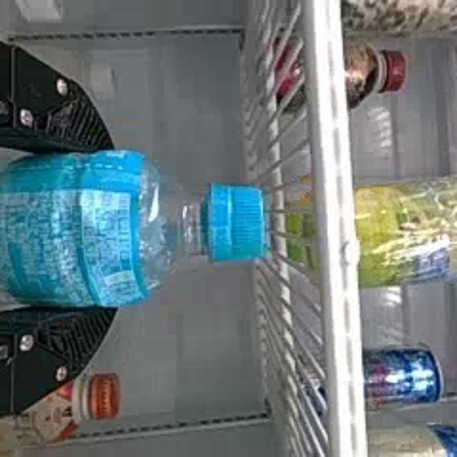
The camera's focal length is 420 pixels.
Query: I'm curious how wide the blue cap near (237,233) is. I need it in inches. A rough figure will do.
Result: Looks like 1 inch.
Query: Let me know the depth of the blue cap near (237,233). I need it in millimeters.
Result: About 176 millimeters.
